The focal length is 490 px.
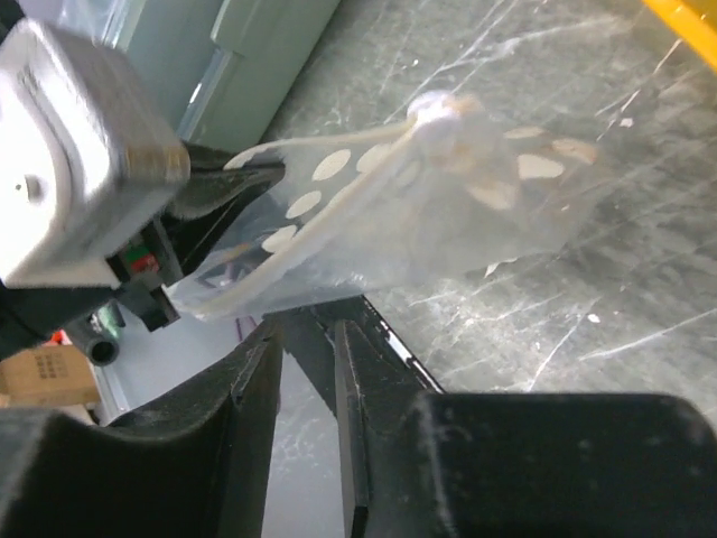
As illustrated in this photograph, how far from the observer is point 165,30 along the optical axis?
46.5 centimetres

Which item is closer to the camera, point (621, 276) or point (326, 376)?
point (621, 276)

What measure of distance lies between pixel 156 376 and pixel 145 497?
2.658 ft

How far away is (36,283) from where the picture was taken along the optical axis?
0.112 m

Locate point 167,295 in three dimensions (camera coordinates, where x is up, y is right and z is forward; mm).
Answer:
(-13, -91, 225)

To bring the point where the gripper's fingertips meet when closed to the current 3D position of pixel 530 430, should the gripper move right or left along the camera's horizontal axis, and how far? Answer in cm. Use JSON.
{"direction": "right", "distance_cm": 2.7}

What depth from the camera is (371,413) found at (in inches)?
3.00

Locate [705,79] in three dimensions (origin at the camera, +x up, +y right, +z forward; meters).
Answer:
(0.124, 0.227, 0.330)

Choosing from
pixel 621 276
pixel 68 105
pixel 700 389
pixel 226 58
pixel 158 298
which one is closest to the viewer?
pixel 68 105

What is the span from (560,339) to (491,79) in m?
0.226

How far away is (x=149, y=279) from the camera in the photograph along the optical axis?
0.572ft

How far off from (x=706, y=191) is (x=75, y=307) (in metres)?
0.369

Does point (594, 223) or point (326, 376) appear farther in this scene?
point (326, 376)

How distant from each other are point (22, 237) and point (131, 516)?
0.261 ft

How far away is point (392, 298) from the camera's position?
48.0 centimetres

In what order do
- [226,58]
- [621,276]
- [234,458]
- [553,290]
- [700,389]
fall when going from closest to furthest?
[234,458], [700,389], [621,276], [553,290], [226,58]

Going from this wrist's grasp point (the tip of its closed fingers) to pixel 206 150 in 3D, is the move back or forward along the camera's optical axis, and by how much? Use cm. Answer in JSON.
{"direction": "forward", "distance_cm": 6.5}

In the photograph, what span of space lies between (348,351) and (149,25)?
1.553 ft

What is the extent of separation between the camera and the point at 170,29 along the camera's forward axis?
46.7 centimetres

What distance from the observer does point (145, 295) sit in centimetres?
18.8

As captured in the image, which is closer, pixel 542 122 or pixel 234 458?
pixel 234 458

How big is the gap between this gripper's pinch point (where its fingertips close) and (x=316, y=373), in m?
0.400

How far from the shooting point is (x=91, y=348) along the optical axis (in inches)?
33.52

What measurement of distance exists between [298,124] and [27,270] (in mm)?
509

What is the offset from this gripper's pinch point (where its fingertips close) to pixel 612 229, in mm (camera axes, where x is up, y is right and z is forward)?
(47, 197, 211)

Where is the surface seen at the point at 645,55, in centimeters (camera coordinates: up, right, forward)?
(15.0, 20.2, 35.2)

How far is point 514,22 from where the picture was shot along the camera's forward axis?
1.362ft
